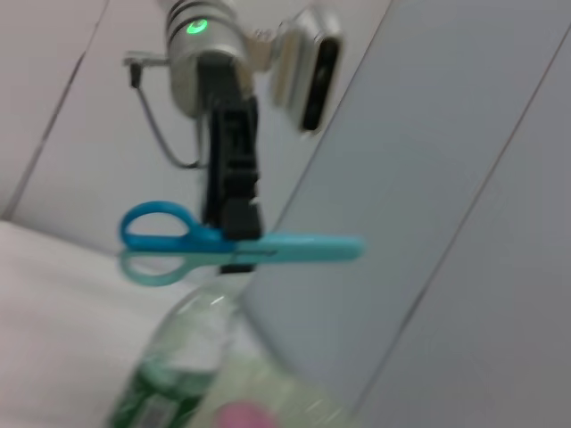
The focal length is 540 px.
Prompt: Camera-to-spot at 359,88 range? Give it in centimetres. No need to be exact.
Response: I'd estimate 91 cm.

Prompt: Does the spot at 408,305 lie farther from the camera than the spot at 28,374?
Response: yep

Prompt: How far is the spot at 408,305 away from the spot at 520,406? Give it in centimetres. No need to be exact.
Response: roughly 18 cm

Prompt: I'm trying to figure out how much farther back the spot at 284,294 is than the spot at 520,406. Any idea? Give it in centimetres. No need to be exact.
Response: by 37 cm

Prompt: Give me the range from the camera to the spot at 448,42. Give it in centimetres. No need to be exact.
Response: 77 cm.

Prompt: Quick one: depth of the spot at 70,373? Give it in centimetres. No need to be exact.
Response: Roughly 50 cm.

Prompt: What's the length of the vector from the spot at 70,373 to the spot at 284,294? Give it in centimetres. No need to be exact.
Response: ~42 cm

